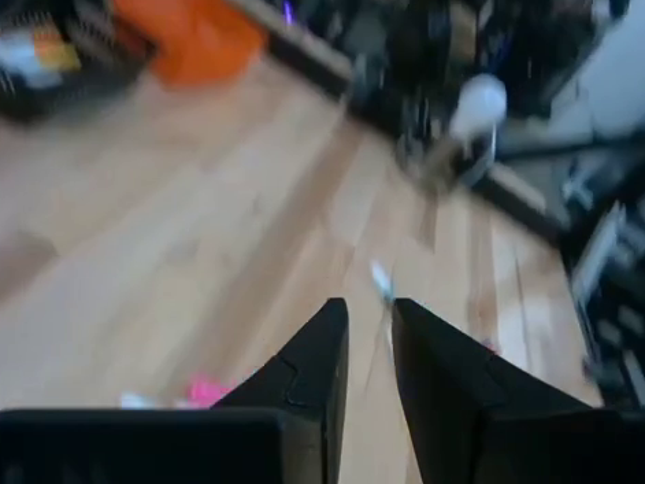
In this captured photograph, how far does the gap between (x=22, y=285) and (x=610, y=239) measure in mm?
698

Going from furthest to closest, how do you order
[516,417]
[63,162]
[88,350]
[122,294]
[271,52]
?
[271,52]
[63,162]
[122,294]
[88,350]
[516,417]

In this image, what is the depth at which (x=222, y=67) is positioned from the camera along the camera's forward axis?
20.19 inches

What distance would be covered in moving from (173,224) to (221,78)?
258 millimetres

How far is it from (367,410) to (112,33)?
0.400 meters

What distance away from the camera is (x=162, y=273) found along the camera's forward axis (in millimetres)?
307

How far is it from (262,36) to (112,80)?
8.97 inches

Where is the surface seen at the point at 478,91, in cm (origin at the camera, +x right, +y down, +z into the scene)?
(19.5, -18.8, 54.8)

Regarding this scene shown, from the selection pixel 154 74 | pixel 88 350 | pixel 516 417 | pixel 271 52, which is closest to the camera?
pixel 516 417

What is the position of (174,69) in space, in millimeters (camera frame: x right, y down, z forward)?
(-150, -175, 453)

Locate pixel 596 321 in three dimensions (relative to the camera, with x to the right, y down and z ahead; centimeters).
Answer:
(46.3, 13.4, 73.3)

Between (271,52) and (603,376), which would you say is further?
(271,52)

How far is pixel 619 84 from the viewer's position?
12.630 feet

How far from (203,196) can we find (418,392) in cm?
32.5

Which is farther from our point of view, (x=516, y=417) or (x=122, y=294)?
(x=122, y=294)

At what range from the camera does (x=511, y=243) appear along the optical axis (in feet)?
2.063

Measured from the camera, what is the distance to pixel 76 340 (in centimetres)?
24.9

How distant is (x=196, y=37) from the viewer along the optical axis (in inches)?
22.65

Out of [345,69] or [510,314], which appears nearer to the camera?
[510,314]

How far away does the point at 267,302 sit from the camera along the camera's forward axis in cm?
33.6

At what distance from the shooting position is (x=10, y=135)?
1.065 feet

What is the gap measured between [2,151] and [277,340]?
232 mm

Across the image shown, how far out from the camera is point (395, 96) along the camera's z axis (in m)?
0.650
